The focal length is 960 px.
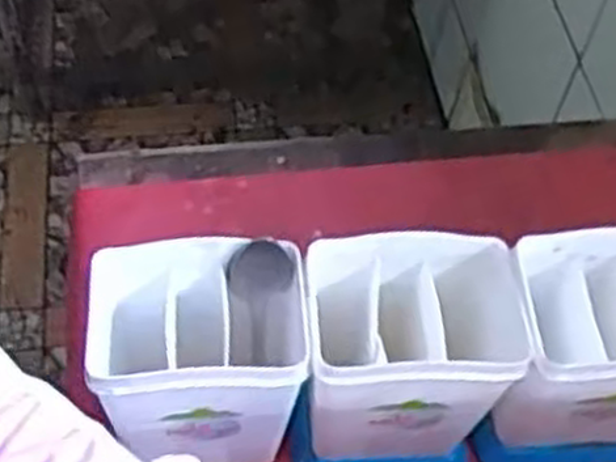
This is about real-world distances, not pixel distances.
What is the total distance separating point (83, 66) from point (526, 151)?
122.1 centimetres

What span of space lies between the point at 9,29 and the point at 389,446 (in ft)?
4.68

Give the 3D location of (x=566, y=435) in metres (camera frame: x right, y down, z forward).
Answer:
(0.174, 0.137, 0.663)

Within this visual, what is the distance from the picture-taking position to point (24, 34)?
181.7cm

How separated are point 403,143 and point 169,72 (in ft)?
3.41

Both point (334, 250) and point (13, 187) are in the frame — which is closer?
point (334, 250)

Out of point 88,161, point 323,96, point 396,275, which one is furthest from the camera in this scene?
point 323,96

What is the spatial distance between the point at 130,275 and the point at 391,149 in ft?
1.04

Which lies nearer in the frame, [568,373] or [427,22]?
[568,373]

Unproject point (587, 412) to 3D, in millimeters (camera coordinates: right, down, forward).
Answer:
(178, 115, 624)

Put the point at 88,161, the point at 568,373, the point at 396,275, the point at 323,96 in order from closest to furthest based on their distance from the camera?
the point at 568,373, the point at 396,275, the point at 88,161, the point at 323,96

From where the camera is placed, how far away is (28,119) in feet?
5.50

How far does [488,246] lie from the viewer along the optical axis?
23.44 inches

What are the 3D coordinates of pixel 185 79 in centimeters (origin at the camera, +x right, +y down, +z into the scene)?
(-22.9, -28.4, 177.4)

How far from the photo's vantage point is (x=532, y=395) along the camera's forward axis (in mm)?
583

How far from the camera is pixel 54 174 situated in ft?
5.36

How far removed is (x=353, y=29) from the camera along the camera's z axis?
2.02 m

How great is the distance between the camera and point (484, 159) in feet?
2.72

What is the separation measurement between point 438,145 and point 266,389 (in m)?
0.36

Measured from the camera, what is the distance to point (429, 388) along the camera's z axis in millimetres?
554

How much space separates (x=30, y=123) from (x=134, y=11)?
13.50 inches

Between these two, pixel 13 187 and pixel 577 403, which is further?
pixel 13 187

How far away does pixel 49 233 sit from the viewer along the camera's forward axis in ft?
5.19
